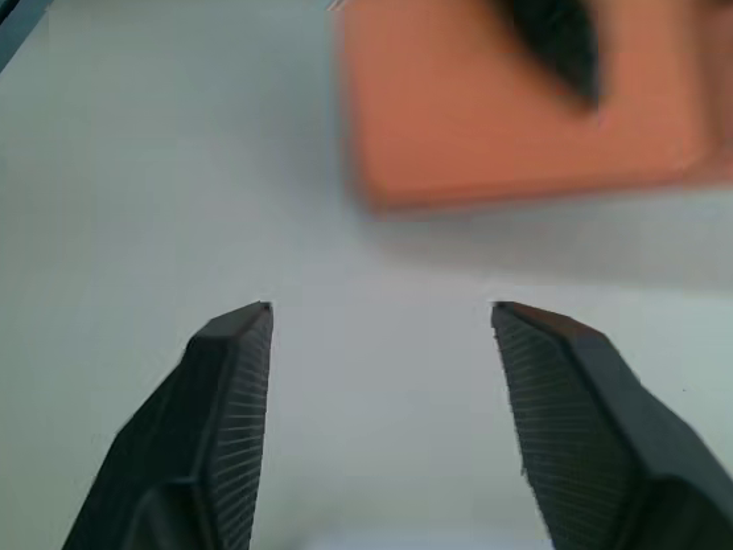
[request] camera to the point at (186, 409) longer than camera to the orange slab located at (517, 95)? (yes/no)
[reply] no
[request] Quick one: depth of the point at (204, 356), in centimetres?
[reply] roughly 7 centimetres
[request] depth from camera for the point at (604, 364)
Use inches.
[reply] roughly 3 inches
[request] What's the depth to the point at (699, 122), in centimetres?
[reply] roughly 17 centimetres
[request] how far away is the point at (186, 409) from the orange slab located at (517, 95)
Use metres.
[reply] roughly 0.15 metres
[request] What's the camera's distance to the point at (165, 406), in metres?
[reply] roughly 0.07 metres
